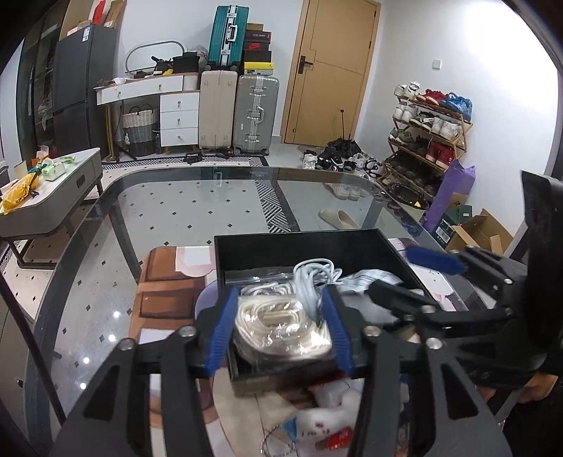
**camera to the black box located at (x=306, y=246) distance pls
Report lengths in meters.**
0.21 m

